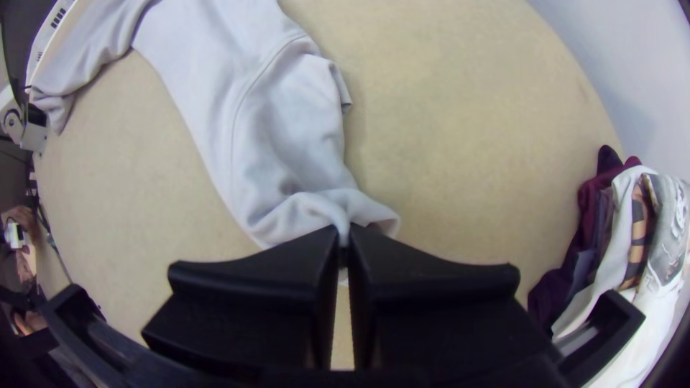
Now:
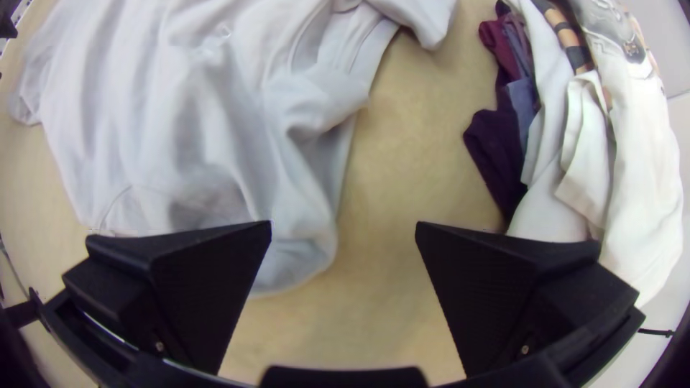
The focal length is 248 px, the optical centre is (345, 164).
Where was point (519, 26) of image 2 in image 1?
[611, 206]
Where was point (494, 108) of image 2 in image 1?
[560, 264]
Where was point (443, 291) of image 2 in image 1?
on the gripper
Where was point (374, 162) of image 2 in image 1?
hidden
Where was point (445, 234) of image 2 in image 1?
on the gripper
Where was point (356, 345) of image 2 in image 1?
out of view
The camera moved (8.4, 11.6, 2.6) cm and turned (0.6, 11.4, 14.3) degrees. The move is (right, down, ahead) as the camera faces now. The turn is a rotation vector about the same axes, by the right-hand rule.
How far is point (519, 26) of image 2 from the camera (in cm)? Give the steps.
Match in image 1: (611, 206)
Lens distortion: too large to triangulate
Estimated depth ≈ 17.0 cm
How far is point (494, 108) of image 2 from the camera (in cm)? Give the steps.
Match in image 1: (560, 264)
Lens distortion: too large to triangulate
Estimated depth ≈ 21.2 cm
